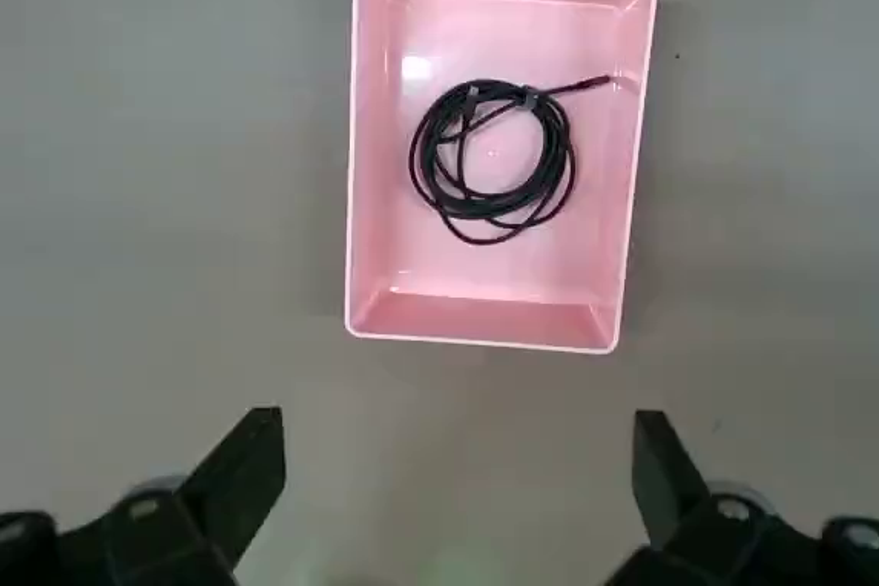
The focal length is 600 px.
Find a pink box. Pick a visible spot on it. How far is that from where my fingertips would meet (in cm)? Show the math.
Where the fingertips would meet: pixel (462, 419), depth ≈ 15.6 cm
Pink box: pixel (437, 22), depth ≈ 56.8 cm
Forward = object depth − fingertip depth = 56.8 − 15.6 = 41.2 cm
Right of the fingertips ≈ -4.5 cm
Down from the fingertips ≈ -24.6 cm
Total distance = √(forward² + right² + down²) = √(41.2² + (-4.5)² + (-24.6)²) = 48.2 cm
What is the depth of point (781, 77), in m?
0.573
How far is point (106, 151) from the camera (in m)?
0.593
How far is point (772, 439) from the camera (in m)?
0.649
